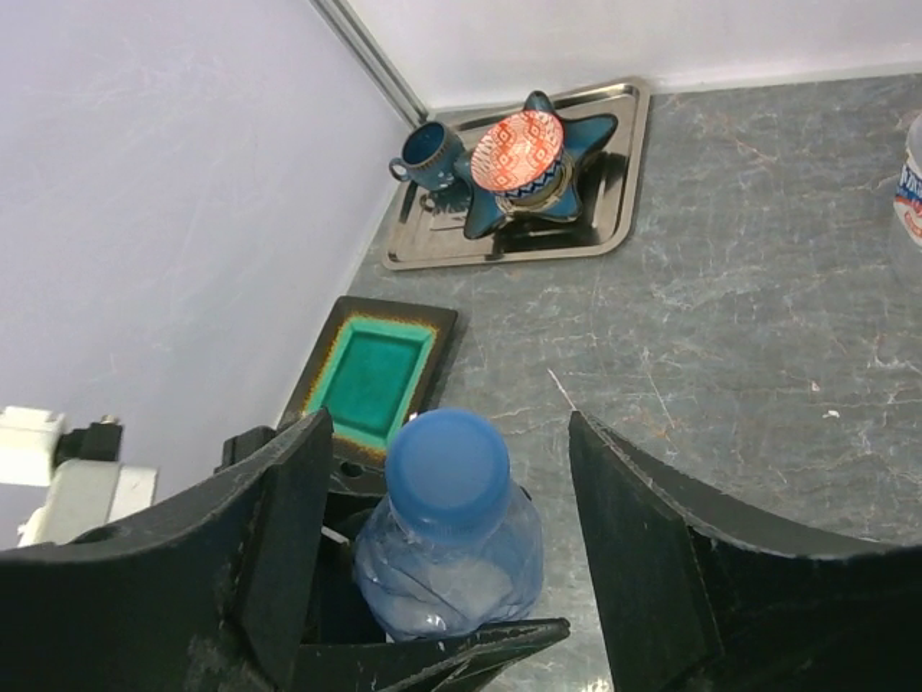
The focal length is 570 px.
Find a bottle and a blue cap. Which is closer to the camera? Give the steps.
Bottle: pixel (450, 551), depth ≈ 16.6 cm
Blue cap: pixel (447, 469), depth ≈ 14.4 cm
Compare the depths: 14.4 < 16.6
Closer: blue cap
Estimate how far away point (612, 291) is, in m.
0.594
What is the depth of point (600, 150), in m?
0.673
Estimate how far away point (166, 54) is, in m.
0.631
